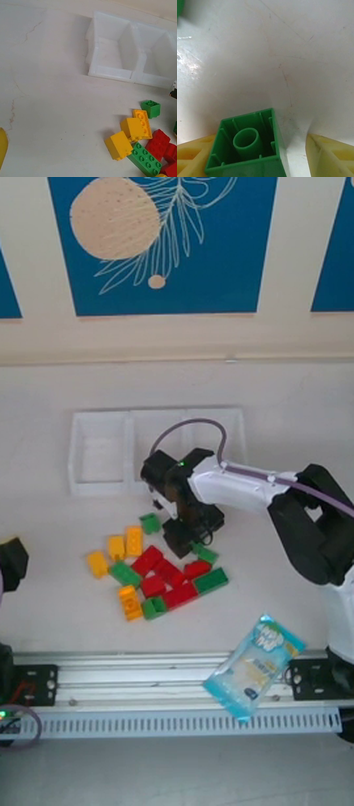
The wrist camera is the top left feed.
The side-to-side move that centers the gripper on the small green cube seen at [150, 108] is 14 cm to the right.
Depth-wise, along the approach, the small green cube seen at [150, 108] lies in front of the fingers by 24 cm.
